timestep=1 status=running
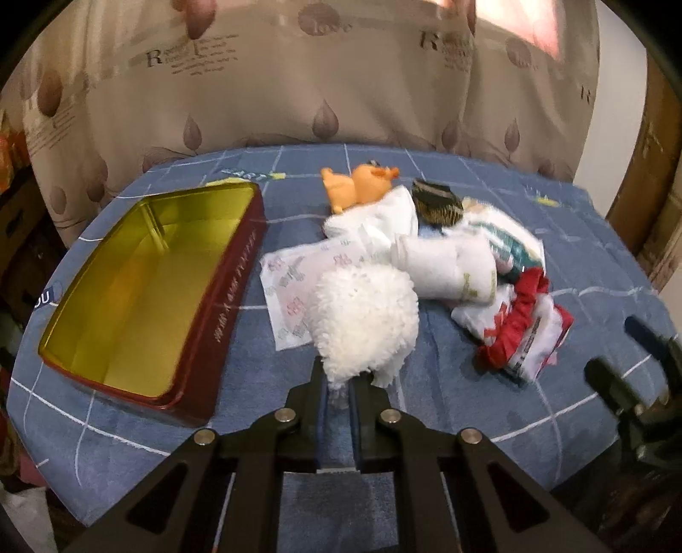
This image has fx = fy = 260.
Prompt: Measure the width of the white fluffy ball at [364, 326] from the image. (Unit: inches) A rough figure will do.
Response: 2in

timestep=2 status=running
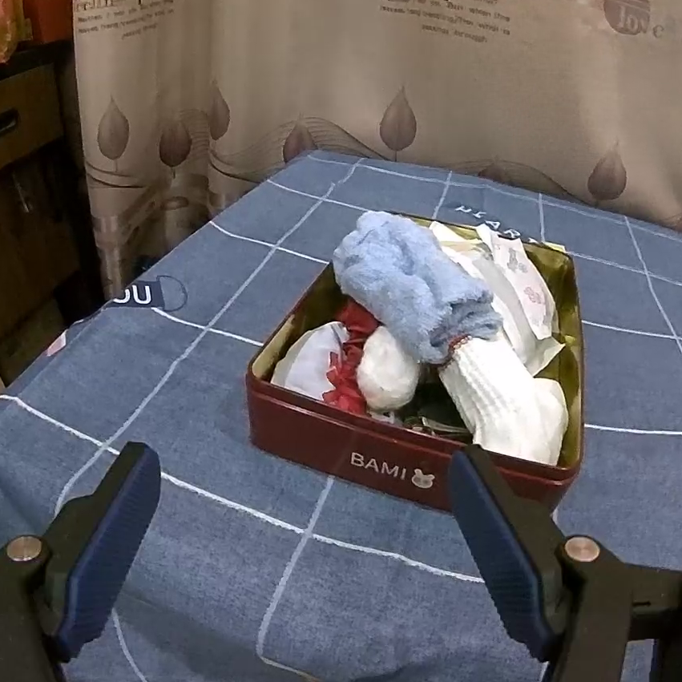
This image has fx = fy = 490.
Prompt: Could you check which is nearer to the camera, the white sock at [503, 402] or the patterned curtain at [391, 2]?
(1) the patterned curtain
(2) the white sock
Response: 2

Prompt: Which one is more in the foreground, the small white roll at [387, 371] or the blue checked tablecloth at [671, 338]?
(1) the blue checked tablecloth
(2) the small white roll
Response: 2

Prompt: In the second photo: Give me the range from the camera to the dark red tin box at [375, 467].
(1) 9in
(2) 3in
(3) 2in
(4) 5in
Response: 1

